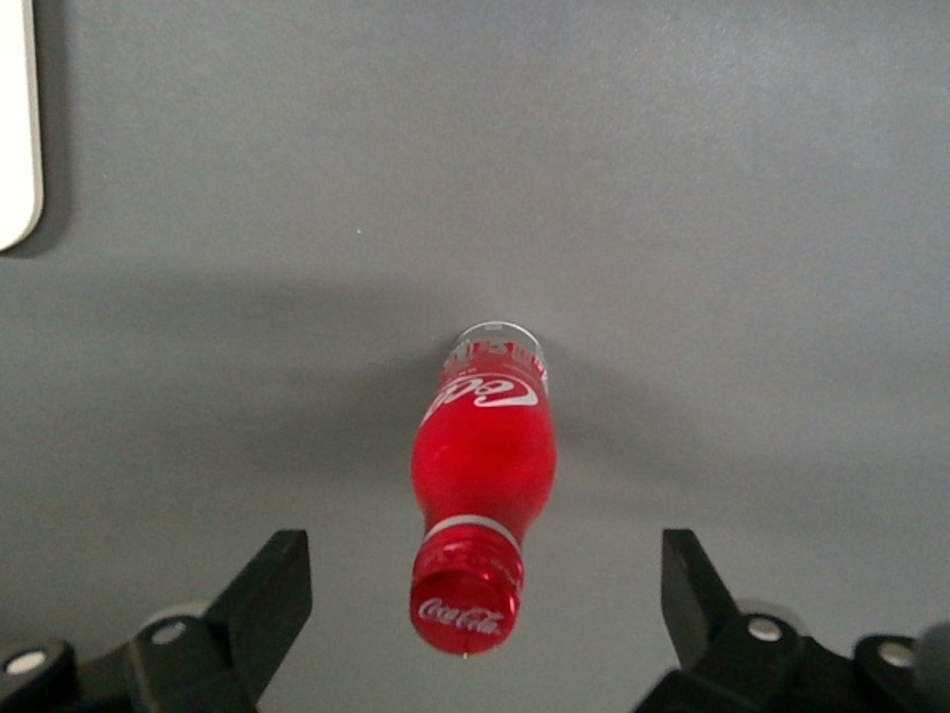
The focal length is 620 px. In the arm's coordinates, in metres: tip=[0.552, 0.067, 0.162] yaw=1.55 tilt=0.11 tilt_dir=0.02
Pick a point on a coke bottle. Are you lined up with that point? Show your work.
Coke bottle: pixel (485, 482)
Spot straight below the gripper: (479, 541)
Gap right in the image ≈ 0.001 m
Gap up in the image ≈ 0.005 m
Image right, in the arm's axes = (cos(yaw), sin(yaw)) = (cos(1.55), sin(1.55)) = (0.021, 1.000)
Image up, in the arm's axes = (-sin(yaw), cos(yaw)) = (-1.000, 0.021)
Move = gap right × image right + gap up × image up = 0.001 × (0.021, 1.000) + 0.005 × (-1.000, 0.021) = (-0.005, 0.001) m
Target = tip + move = (0.552, 0.067) + (-0.005, 0.001) = (0.547, 0.068) m
Length of the move = √((-0.005)² + 0.001²) = 0.005 m
Lined up (within 0.02 m)? 0.005 < 0.02, so yes
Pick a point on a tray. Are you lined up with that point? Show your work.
Tray: pixel (15, 107)
Spot straight below the gripper: (479, 541)
Gap right in the image ≈ -0.224 m
Gap up in the image ≈ 0.127 m
Image right, in the arm's axes = (cos(yaw), sin(yaw)) = (cos(1.55), sin(1.55)) = (0.021, 1.000)
Image up, in the arm's axes = (-sin(yaw), cos(yaw)) = (-1.000, 0.021)
Move = gap right × image right + gap up × image up = -0.224 × (0.021, 1.000) + 0.127 × (-1.000, 0.021) = (-0.132, -0.221) m
Target = tip + move = (0.552, 0.067) + (-0.132, -0.221) = (0.420, -0.154) m
Length of the move = √((-0.132)² + (-0.221)²) = 0.257 m
Lined up (within 0.02 m)? 0.257 ≥ 0.02, so no
